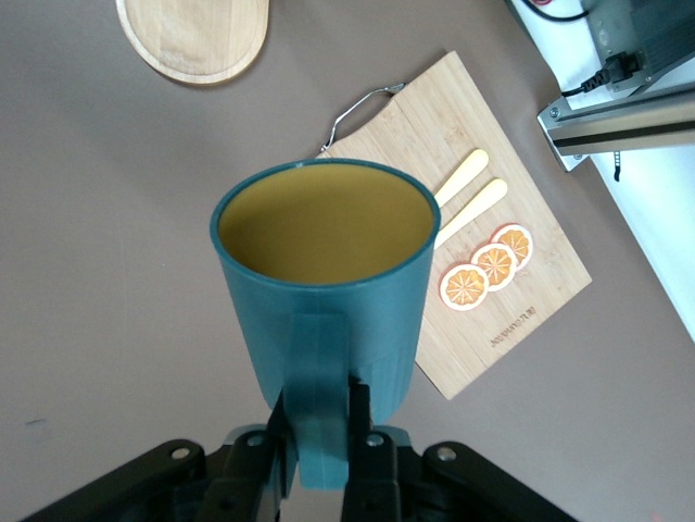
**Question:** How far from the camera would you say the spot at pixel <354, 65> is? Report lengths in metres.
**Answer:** From the lens, the spot at pixel <354, 65> is about 0.445 m away.

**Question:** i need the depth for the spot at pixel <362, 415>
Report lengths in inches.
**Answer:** In this image, the depth of the spot at pixel <362, 415> is roughly 5.3 in.

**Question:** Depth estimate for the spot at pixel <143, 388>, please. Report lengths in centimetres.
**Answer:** The spot at pixel <143, 388> appears at a camera distance of 46.3 cm.

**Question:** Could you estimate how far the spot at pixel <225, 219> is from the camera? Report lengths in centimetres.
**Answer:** The distance from the camera to the spot at pixel <225, 219> is 14.4 cm.

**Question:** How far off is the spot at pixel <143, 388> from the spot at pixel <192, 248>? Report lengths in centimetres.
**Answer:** The spot at pixel <192, 248> and the spot at pixel <143, 388> are 16.7 cm apart.

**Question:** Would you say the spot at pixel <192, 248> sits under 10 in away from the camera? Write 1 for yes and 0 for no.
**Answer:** 0

